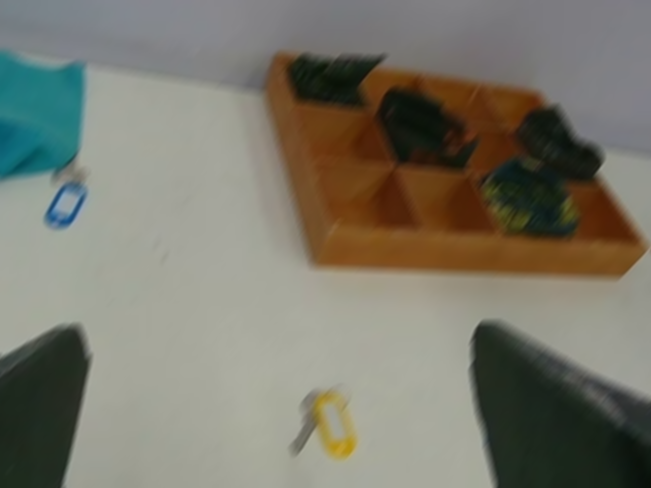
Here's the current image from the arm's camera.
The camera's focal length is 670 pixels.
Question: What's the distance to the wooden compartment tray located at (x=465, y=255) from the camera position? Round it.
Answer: Around 24 in.

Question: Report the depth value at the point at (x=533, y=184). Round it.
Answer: Around 26 in.

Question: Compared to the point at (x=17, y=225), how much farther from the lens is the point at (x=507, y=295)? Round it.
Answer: Around 5 in.

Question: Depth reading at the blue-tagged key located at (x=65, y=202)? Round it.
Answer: Around 21 in.

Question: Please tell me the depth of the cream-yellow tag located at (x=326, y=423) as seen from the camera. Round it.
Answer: Around 18 in.

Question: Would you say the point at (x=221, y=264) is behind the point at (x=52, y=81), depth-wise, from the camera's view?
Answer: No.

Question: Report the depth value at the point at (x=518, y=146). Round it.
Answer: Around 29 in.

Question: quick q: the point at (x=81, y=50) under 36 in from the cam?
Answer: Yes.

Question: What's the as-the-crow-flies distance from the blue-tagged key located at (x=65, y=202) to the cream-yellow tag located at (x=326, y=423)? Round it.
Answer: Around 11 in.

